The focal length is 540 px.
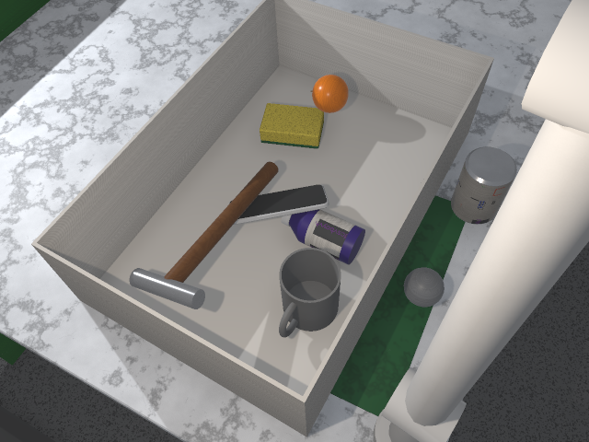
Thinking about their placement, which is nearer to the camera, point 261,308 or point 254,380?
point 254,380

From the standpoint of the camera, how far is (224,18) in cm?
118.7

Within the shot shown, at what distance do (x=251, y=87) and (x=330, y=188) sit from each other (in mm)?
267

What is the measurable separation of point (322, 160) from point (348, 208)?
111 millimetres

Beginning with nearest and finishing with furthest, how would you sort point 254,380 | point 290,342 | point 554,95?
point 554,95
point 254,380
point 290,342

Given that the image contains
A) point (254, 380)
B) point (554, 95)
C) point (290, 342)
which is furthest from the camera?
point (290, 342)

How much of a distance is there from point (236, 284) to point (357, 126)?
38.1cm

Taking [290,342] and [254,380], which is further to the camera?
[290,342]

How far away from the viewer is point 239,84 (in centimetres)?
97.9

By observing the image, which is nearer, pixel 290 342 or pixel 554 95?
pixel 554 95

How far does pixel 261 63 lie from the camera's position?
1.022 m

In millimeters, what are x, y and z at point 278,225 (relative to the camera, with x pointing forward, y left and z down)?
(882, 27, 7)

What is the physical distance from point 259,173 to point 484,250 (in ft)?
1.869

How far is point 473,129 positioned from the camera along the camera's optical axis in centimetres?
98.4

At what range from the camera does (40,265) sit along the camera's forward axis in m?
0.858

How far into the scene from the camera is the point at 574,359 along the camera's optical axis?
1.574 meters

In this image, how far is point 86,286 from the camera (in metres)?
0.707

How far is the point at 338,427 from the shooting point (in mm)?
709

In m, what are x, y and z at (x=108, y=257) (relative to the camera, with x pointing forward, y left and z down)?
(0.833, 0.291, 0.057)

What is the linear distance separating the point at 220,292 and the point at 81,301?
215 mm

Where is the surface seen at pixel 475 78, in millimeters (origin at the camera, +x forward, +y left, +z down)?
(878, -293, -230)

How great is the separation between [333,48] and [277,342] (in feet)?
1.773

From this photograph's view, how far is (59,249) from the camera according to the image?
2.376 feet
